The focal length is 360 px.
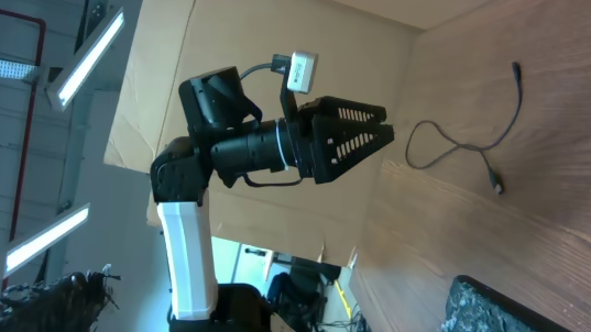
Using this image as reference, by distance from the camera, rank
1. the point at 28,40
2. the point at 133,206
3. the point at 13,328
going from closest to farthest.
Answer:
the point at 13,328 < the point at 28,40 < the point at 133,206

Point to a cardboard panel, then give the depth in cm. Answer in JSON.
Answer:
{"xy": [278, 20], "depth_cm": 101.3}

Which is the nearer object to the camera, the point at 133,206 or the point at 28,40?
the point at 28,40

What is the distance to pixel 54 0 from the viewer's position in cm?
276.5

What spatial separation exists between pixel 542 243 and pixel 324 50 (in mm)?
755

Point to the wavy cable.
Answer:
(455, 146)

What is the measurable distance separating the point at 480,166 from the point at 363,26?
606 mm

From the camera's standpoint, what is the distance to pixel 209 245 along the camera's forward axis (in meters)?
0.458

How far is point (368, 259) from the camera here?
0.986 m

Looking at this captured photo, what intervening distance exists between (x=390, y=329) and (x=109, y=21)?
3.090m

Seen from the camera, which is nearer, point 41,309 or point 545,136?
point 41,309

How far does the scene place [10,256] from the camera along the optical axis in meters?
2.259

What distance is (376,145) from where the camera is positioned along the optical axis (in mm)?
370

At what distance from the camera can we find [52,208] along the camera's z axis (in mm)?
2994

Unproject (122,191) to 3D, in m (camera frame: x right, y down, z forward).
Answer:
(-1.638, 0.245, 3.291)

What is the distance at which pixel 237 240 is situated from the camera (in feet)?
3.408

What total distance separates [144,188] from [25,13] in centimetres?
173.3

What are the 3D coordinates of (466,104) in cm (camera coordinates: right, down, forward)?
(33.5, -12.0, 71.8)

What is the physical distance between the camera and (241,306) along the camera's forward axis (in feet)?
1.655
